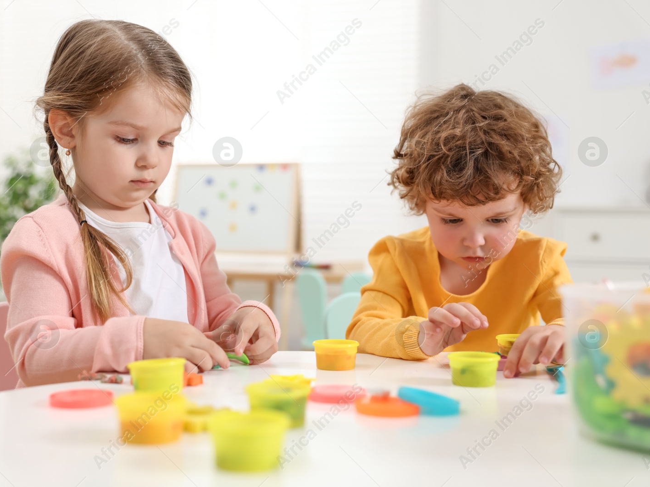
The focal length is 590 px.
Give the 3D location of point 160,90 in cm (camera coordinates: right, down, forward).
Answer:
(-29, -27, 105)

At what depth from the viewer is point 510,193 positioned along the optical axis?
3.68 ft

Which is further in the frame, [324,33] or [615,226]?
[324,33]

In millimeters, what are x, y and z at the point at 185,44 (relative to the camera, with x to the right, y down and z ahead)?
(-950, -1350, 3995)

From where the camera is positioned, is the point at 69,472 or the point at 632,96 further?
the point at 632,96

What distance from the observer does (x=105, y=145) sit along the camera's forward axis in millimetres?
1007

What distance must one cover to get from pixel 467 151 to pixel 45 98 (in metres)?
0.79

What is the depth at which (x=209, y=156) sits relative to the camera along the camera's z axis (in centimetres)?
392

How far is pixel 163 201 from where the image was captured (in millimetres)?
4075

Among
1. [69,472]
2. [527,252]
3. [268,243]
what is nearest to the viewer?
[69,472]

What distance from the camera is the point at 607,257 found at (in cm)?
279

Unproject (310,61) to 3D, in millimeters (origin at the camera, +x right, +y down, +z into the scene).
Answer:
(-91, -1163, 3769)

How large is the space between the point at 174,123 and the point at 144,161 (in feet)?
0.31

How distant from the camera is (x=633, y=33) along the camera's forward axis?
10.6ft

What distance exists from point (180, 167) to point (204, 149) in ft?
0.78

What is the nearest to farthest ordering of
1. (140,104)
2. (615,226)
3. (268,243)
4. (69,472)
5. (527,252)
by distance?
(69,472), (140,104), (527,252), (615,226), (268,243)

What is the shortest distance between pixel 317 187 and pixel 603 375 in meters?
3.33

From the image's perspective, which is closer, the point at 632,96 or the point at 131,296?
the point at 131,296

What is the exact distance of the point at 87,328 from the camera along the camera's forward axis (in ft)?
2.72

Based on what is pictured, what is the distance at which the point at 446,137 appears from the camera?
1158mm

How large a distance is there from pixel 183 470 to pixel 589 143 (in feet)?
10.9

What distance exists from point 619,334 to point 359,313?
731 millimetres

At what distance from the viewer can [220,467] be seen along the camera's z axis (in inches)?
18.1
